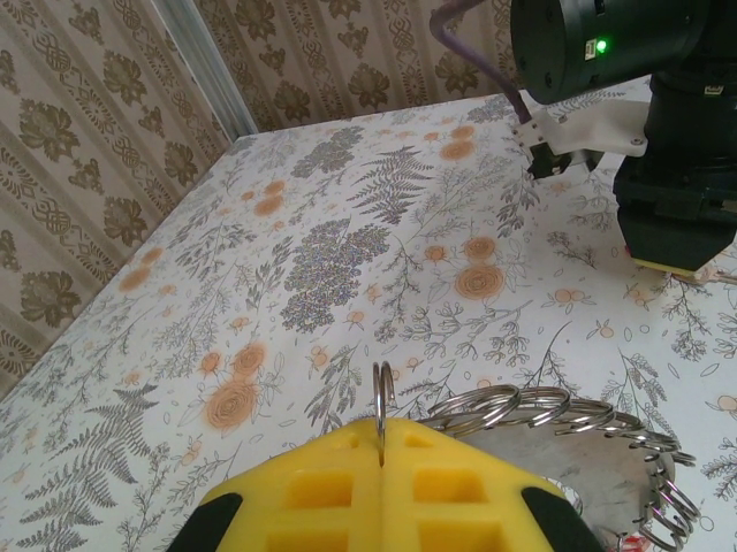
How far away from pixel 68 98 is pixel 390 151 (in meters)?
0.40

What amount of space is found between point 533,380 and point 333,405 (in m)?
0.14

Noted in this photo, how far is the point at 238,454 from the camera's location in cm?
31.6

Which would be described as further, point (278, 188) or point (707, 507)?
point (278, 188)

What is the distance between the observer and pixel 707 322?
28.2 centimetres

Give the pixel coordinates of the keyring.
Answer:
[518,405]

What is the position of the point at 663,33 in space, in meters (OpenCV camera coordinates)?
(0.118, -0.098, 0.180)

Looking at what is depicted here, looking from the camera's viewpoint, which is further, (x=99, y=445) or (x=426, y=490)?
(x=99, y=445)

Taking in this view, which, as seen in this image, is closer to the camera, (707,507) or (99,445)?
(707,507)

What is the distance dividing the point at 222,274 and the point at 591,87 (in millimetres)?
395

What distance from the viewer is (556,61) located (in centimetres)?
18.9

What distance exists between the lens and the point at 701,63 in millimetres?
200

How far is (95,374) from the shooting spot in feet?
1.40

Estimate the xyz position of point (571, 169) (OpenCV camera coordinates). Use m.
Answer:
(0.194, -0.104, 0.434)

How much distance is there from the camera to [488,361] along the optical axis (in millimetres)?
310

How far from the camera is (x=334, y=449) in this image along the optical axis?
77mm

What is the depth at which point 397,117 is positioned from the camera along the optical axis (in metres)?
0.63

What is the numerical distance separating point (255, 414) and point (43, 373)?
0.28 meters
